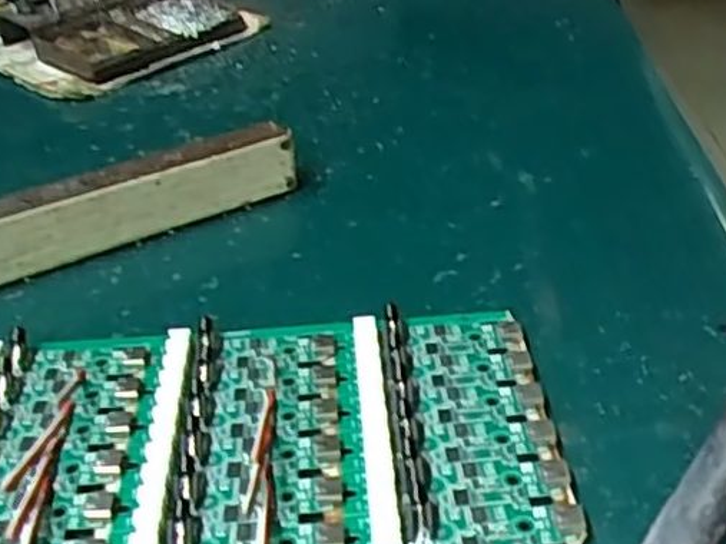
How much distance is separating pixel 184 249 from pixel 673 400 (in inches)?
7.71

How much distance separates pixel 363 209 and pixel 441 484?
0.517ft

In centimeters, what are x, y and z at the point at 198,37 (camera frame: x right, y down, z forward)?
(-9.8, -13.9, 52.7)

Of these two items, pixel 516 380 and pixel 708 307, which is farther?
pixel 708 307

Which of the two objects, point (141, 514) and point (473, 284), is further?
point (473, 284)

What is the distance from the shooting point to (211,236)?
372 millimetres

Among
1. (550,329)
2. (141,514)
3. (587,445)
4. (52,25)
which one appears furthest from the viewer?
(52,25)

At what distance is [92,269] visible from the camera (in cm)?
35.1

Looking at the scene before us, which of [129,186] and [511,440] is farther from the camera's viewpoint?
[129,186]

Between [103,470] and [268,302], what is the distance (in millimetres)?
94

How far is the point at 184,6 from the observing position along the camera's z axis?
544mm

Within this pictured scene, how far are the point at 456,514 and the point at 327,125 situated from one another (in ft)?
0.828

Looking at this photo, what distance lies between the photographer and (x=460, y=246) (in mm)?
353

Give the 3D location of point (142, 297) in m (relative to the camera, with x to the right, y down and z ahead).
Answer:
(-0.083, 0.009, 0.335)

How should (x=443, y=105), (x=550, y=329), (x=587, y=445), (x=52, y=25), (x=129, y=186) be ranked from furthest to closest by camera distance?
(x=52, y=25), (x=443, y=105), (x=129, y=186), (x=550, y=329), (x=587, y=445)

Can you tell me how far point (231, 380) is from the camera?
0.947 feet

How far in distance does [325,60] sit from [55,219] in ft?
0.723

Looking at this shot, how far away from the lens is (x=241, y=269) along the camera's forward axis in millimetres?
348

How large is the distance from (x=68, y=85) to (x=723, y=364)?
14.19 inches

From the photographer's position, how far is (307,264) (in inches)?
13.82

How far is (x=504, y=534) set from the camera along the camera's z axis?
235 millimetres

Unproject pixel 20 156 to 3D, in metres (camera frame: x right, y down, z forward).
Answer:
(-0.167, -0.056, 0.434)

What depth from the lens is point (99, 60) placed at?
492mm
